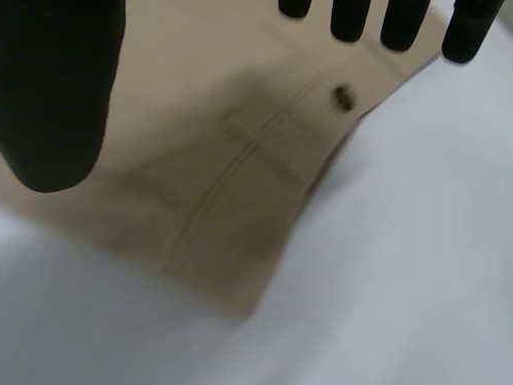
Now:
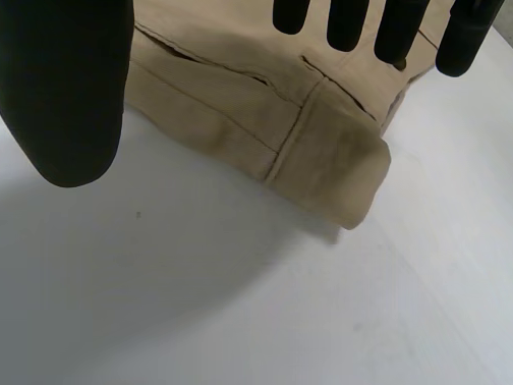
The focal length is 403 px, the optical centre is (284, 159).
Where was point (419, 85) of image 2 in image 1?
[382, 113]
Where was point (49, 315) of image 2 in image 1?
out of view
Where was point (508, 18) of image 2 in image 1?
[508, 5]
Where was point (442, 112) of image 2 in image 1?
[404, 141]
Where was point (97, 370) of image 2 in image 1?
out of view
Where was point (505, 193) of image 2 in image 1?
[463, 222]
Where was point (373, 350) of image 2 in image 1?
out of view
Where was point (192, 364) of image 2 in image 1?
out of view
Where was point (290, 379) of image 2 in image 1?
out of view
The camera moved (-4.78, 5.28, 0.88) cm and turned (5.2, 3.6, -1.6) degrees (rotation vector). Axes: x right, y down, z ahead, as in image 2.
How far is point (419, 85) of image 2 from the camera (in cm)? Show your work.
In image 1: (382, 113)
Lens distortion: small
With the camera's turn undone = (382, 113) rotated by (-5.2, -3.6, 1.6) degrees = (356, 152)
Disparity in y = 152 - 85 = 67 px
Pixels from centre = 152 - 159 = -7 px
Depth = (focal length * move down - pixels from centre * move ahead) / disparity = (403 * 5.28 - (-7) * 0.88) / 67 = (2127.84 - (-6.16)) / 67 = 2134 / 67 = 31.9 cm
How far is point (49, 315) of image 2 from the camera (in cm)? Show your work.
In image 1: out of view, so can't triangulate
Estimated depth ≈ 10.2 cm
